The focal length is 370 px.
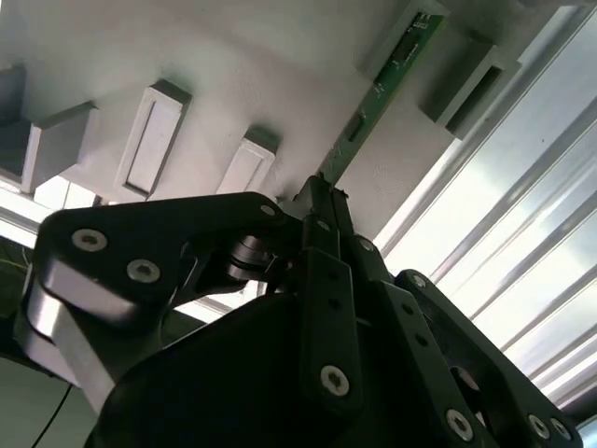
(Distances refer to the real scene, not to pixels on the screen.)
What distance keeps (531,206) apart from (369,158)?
0.323 feet

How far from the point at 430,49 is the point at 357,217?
0.09m

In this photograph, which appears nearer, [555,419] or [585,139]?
[555,419]

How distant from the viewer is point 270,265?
0.380 ft

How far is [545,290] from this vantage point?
9.13 inches

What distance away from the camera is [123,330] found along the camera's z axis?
71 mm

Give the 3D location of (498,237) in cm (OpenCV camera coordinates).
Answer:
(11.8, 1.0, 21.4)

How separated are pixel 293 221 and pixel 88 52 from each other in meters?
0.13

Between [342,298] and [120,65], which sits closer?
[342,298]

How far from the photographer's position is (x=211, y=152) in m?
0.19

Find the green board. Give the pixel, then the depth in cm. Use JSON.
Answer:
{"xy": [387, 78], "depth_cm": 14.9}

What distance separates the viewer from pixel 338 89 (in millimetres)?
170

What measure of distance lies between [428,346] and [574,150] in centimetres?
16.5

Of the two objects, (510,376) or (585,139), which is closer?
(510,376)

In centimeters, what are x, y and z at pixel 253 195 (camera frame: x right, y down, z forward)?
(-1.5, -0.8, 12.3)

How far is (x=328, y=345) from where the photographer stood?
72mm

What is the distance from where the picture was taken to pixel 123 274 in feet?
0.23

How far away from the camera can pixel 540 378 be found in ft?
0.89
